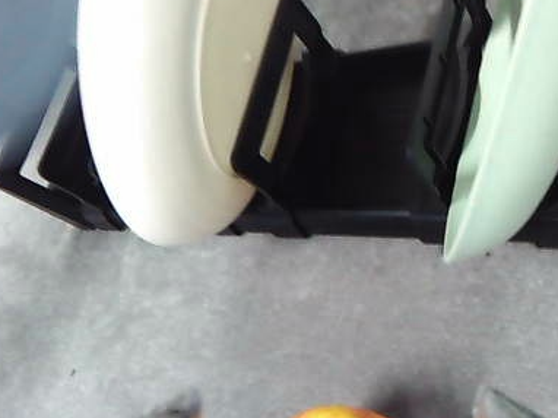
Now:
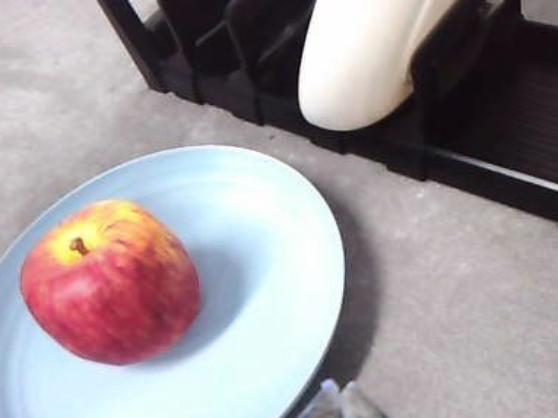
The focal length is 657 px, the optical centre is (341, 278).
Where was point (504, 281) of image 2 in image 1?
[391, 308]
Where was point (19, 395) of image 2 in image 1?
out of view
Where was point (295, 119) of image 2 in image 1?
hidden
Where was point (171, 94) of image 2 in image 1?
[98, 229]
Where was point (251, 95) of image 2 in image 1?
hidden
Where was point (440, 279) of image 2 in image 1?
[342, 325]
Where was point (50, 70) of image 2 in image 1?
[5, 242]
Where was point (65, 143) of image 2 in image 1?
[35, 306]
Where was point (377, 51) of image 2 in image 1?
[180, 194]
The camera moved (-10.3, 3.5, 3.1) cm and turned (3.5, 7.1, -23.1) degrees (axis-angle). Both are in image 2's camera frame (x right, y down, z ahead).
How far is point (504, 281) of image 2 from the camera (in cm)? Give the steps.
Match in image 1: (391, 308)
Lens distortion: small
With the camera's turn undone = (391, 308) rotated by (-3.5, -7.1, 23.1) degrees = (288, 348)
Parallax in x = 288 - 504 = -216 px
Pixels from centre = 288 - 341 = -53 px
Depth = (focal length * move right - pixels from centre * move ahead) / parallax = (657 * (-10.3) - (-53) * 3.1) / (-216) = (-6767.1 - (-164.3)) / (-216) = -6602.8 / (-216) = 30.6 cm
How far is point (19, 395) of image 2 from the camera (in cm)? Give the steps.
Match in image 1: out of view, so can't triangulate
Depth by eye ≈ 32.4 cm
